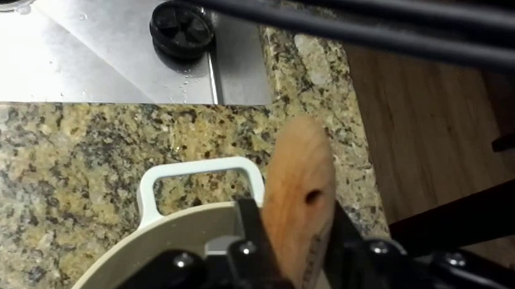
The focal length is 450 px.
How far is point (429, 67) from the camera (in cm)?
173.4
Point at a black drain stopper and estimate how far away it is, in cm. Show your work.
Position in the image: (180, 26)
Edge pixels: (150, 22), (212, 39)
Size in pixels = √((212 − 150)² + (39 − 22)²) = 64 px
Physical size ≈ 8.4 cm
Depth = focal length × physical size / size in pixels = 450 × 8.4 / 64 = 59.1 cm
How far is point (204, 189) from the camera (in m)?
0.391
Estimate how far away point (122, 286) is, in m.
0.110
